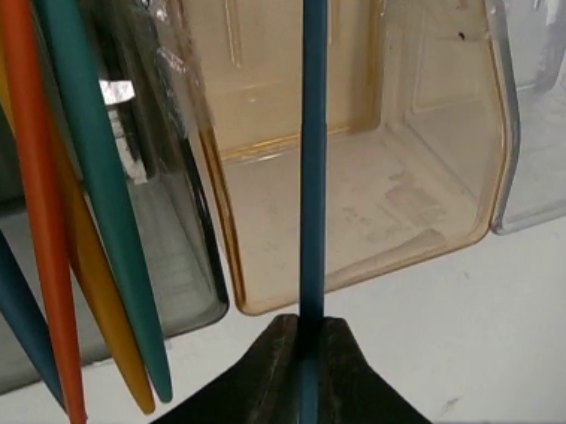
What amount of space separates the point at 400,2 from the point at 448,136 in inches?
1.71

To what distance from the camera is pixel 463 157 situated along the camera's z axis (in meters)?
0.174

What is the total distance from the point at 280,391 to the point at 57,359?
61mm

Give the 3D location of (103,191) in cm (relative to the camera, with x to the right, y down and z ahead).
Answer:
(-3.9, -0.4, 13.1)

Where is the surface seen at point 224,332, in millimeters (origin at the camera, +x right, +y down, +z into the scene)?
(-25, 53, 255)

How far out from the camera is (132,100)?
0.573 ft

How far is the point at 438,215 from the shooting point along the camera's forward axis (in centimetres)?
17.7

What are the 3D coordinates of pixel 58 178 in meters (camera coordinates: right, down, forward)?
(-0.047, -0.007, 0.128)

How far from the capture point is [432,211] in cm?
17.9

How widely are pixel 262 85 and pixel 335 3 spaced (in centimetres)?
3.3

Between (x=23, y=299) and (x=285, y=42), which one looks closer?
(x=23, y=299)

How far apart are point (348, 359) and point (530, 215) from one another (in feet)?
0.330

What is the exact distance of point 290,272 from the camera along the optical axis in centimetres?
16.3

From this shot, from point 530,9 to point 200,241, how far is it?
0.153 metres

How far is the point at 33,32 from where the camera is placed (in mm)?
118

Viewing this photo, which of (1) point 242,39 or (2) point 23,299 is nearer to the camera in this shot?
(2) point 23,299

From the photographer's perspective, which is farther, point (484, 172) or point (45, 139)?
point (484, 172)

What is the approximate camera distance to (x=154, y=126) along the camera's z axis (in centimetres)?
18.2

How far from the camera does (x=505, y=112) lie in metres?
0.153

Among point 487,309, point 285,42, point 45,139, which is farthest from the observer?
point 487,309

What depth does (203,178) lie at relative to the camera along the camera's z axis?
0.133m

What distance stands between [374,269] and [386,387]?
0.239 feet

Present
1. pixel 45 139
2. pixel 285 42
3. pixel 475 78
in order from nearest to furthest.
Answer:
pixel 45 139 → pixel 475 78 → pixel 285 42
